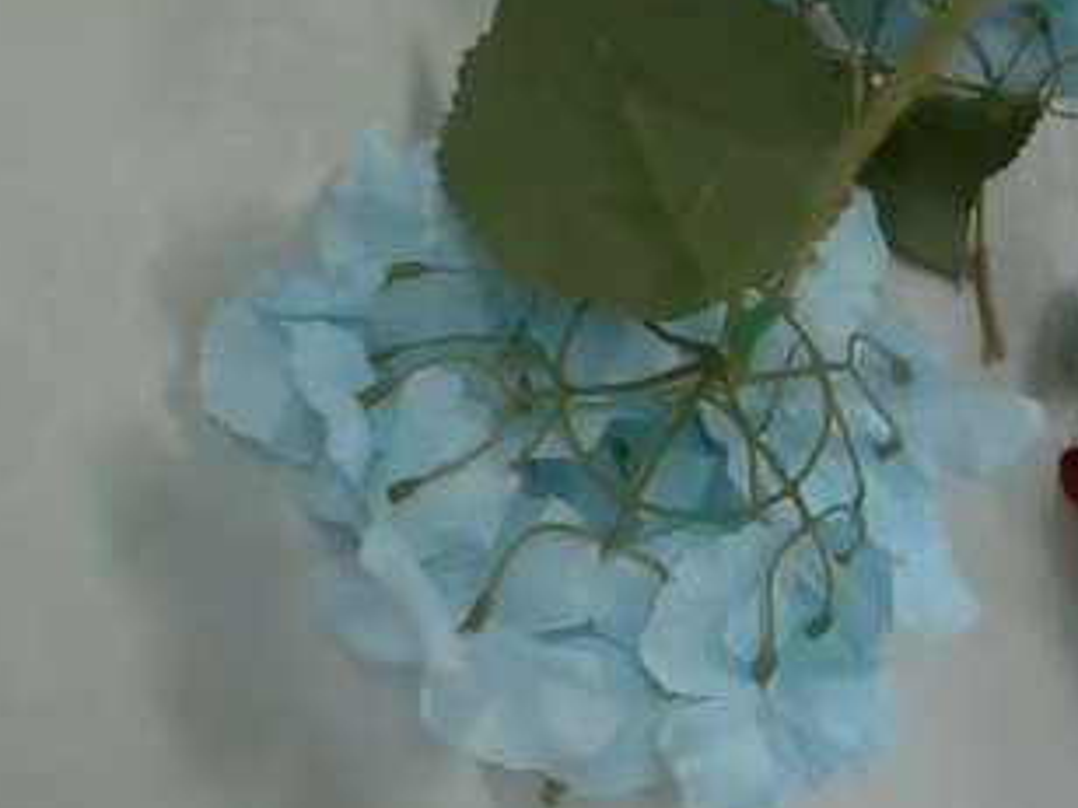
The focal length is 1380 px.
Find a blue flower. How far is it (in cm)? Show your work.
Location: (547, 536)
Edges: (213, 326), (956, 574)
Apparent size = sqrt((956 - 213)**2 + (574 - 326)**2) = 783 px
Real size ~ 17.2 cm
Distance from the camera = focal length * real size / apparent size = 1380 * 17.2 / 783 = 30.3 cm
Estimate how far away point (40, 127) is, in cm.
26.9
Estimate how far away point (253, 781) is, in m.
0.260
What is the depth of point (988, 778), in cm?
37.0
